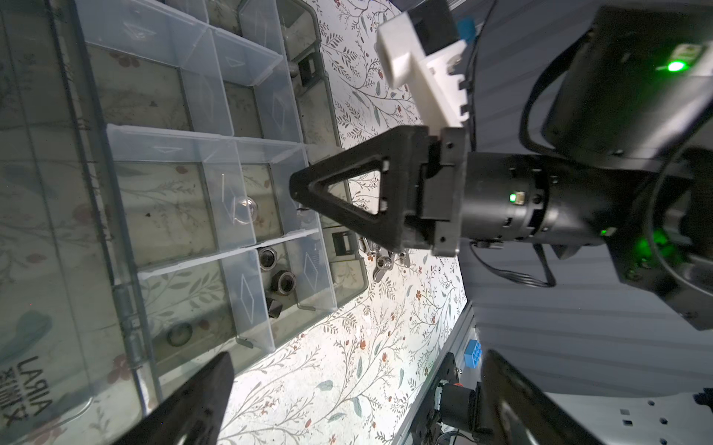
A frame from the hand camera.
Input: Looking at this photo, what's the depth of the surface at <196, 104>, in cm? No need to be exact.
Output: 20
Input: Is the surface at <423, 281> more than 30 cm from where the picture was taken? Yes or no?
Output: yes
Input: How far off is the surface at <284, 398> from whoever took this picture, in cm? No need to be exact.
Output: 24
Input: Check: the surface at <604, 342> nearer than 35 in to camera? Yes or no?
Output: yes
